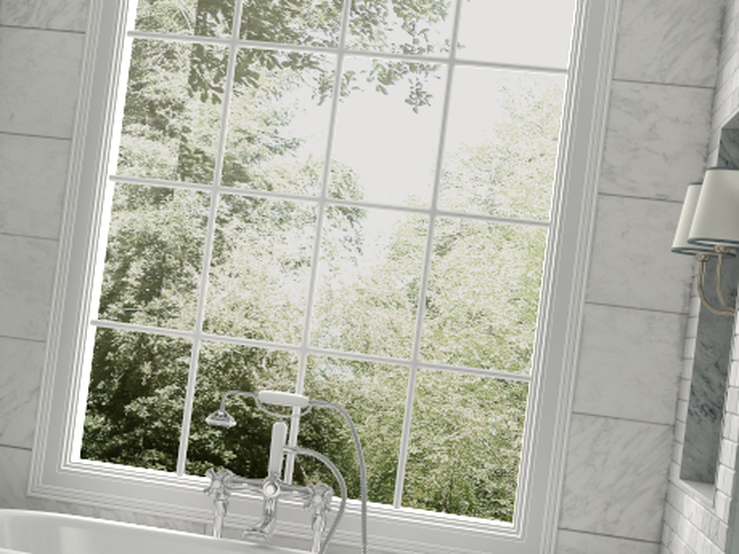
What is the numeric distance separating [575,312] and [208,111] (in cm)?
581

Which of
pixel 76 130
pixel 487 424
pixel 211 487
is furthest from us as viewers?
pixel 487 424

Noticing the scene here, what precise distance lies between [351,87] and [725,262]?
5.85 metres

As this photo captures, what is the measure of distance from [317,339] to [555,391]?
5304mm

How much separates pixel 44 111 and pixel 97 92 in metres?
0.21

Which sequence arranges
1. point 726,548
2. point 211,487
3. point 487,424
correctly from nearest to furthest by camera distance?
point 726,548 < point 211,487 < point 487,424

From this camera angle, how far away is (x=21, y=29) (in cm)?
504

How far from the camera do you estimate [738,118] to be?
170 inches

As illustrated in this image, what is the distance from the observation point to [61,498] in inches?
194

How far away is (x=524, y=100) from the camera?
32.7ft

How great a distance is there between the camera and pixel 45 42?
16.5ft

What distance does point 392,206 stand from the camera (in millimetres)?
4919

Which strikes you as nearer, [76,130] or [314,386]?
[76,130]

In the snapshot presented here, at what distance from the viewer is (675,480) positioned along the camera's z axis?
4592mm

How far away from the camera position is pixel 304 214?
10.1 m

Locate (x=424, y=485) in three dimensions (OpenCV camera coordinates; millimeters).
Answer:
(376, 1441, 9905)

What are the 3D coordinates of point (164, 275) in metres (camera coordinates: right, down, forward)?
(-1.47, -0.01, 10.14)

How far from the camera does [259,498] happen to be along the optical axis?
4875 millimetres

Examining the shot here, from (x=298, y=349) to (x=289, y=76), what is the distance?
18.0ft

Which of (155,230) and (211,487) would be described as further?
(155,230)

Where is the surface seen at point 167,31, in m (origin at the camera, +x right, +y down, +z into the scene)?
(-1.46, -1.78, 10.22)

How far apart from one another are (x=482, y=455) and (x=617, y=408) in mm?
5148

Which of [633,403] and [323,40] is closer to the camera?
[633,403]
